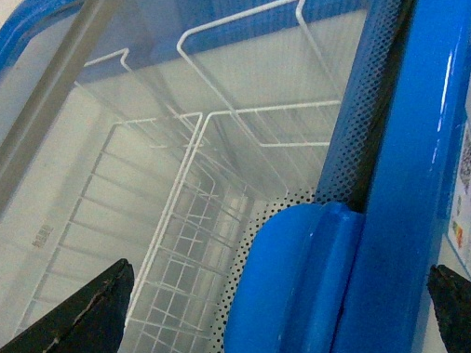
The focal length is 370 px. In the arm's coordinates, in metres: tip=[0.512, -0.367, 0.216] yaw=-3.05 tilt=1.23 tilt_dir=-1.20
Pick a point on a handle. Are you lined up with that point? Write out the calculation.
Handle: pixel (290, 312)
Going straight down, the gripper lands at: (332, 306)
Error right in the picture: about -0.011 m
Error up in the picture: about -0.002 m
Picture right, in the arm's axes = (cos(yaw), sin(yaw)) = (cos(-3.05), sin(-3.05)) = (-0.996, -0.091)
Picture up, in the arm's axes = (-sin(yaw), cos(yaw)) = (0.091, -0.996)
Move = error right * picture right + error up * picture up = -0.011 * (-0.996, -0.091) + (-0.002) * (0.091, -0.996) = (0.011, 0.003) m
Target = tip + move = (0.512, -0.367) + (0.011, 0.003) = (0.523, -0.364) m
Distance to move = sqrt(0.011^2 + 0.003^2) = 0.011 m
Lined up (within 0.02 m)? 0.011 < 0.02, so yes
